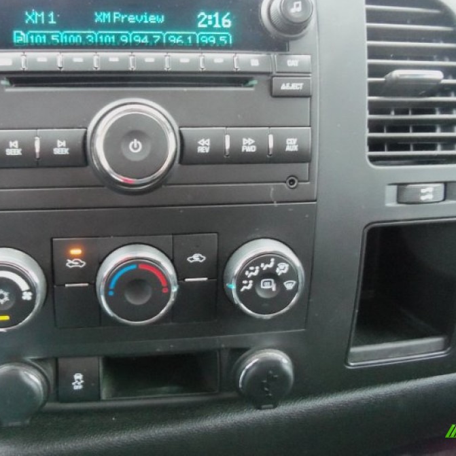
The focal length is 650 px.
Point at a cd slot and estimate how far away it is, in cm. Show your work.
Position in the image: (129, 80)
Edge pixels: (3, 80), (256, 80)
Span in pixels = 256 − 3 = 253 px
Physical span ≈ 12.2 cm
Distance = focal length × physical span / span in pixels = 650 × 12.2 / 253 = 31.3 cm
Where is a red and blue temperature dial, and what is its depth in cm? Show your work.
Position in the image: (136, 285)
Edge pixels: (102, 308), (170, 261)
Span in pixels = √((170 − 102)² + (308 − 261)²) = 83 px
Physical span ≈ 3.9 cm
Distance = focal length × physical span / span in pixels = 650 × 3.9 / 83 = 30.5 cm
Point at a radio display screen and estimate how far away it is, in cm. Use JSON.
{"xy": [118, 15], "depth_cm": 31.3}
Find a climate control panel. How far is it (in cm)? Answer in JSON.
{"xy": [127, 273], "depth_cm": 31.0}
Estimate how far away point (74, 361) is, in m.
0.343
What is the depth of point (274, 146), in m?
0.324
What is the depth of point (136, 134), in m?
0.299
